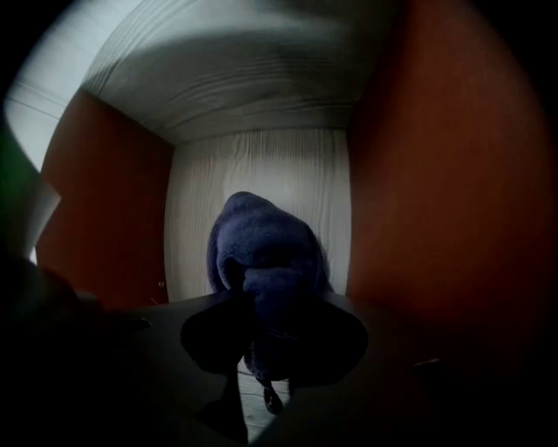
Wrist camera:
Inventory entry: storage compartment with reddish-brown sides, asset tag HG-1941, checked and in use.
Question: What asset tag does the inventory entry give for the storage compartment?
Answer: The storage compartment's asset tag is HG-1941.

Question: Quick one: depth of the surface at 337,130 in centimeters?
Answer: 11.0 centimeters

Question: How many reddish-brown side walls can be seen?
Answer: There are two reddish-brown side walls.

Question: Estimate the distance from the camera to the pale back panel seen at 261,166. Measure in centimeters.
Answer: 11.7 centimeters

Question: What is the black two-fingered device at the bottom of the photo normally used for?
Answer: Gripping and picking up objects

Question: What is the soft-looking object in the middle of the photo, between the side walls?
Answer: A bunched-up dark blue cloth

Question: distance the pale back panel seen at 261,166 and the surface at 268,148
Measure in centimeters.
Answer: 1.9 centimeters

